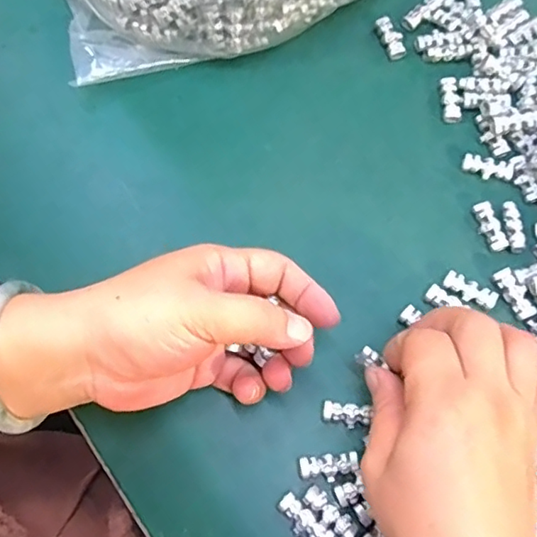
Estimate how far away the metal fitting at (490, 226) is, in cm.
33.1
